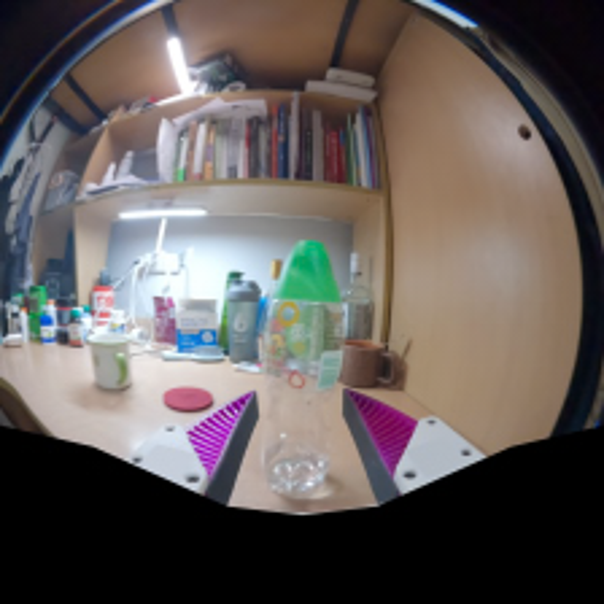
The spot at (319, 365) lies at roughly seven inches from the camera.
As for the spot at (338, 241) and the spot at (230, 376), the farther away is the spot at (338, 241).
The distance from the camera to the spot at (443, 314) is fourteen inches.
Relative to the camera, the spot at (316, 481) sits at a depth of seven inches.
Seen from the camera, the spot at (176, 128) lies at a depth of twenty inches.
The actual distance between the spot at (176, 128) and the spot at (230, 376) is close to thirty inches.
